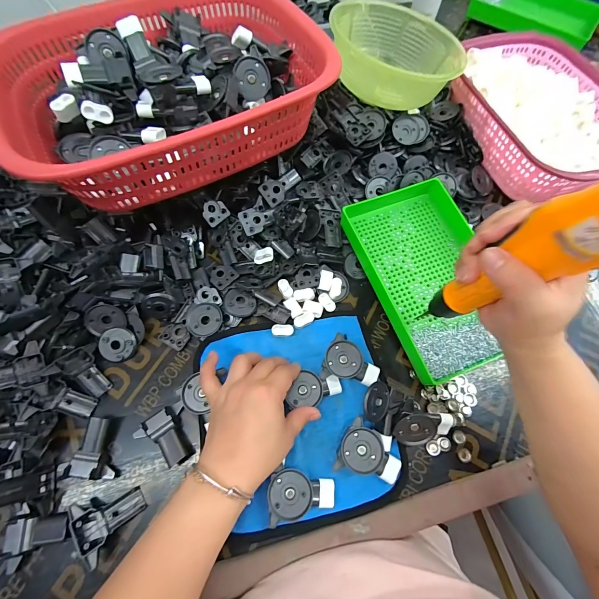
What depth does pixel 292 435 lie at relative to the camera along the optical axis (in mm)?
281

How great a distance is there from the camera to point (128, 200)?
320 mm

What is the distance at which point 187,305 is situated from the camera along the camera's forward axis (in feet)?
1.272

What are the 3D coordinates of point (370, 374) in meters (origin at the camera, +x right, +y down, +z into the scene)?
(0.082, 0.087, 0.356)

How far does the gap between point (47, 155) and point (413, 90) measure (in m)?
0.466

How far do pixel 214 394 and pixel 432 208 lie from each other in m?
0.378

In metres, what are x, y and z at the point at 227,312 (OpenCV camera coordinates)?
(-0.090, 0.017, 0.385)

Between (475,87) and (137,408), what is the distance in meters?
0.626

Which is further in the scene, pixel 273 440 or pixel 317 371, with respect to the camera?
pixel 317 371

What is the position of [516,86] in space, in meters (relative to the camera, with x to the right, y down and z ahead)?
(0.337, -0.331, 0.478)

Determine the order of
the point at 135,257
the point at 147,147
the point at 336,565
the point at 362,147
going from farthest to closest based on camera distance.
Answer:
the point at 362,147, the point at 135,257, the point at 147,147, the point at 336,565

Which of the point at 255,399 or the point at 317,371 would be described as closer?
the point at 255,399

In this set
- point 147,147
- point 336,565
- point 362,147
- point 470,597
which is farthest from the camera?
point 362,147

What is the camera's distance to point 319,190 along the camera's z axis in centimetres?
43.2

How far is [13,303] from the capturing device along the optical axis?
0.335 m

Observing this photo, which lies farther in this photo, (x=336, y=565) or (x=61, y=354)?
(x=61, y=354)

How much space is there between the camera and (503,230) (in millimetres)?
204

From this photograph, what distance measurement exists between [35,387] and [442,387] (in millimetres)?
454

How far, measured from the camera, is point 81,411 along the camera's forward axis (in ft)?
1.107

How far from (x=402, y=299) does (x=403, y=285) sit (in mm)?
20

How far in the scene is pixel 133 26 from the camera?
342mm

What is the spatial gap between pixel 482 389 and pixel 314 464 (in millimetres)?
218

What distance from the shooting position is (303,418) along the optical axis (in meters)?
0.308
